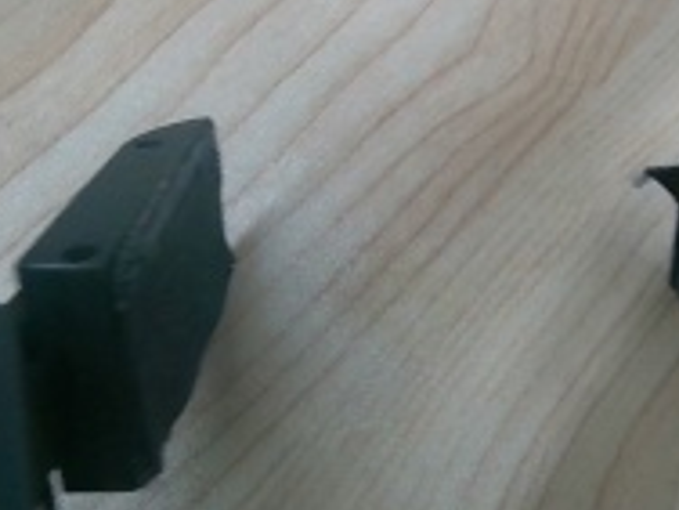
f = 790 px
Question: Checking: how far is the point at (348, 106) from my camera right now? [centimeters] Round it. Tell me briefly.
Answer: The estimated depth of the point at (348, 106) from the camera is 12 cm.

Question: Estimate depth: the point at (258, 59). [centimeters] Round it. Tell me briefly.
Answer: Measured from the camera, the point at (258, 59) is 12 cm away.

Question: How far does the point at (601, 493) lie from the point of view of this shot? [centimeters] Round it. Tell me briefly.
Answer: From the lens, the point at (601, 493) is about 10 cm away.

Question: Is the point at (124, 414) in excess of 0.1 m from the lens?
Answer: no

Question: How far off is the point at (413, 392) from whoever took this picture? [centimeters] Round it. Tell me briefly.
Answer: The point at (413, 392) appears at a camera distance of 10 cm.

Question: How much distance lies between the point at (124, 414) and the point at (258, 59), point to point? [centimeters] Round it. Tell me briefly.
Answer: Measured point to point, the point at (124, 414) and the point at (258, 59) are 7 cm apart.

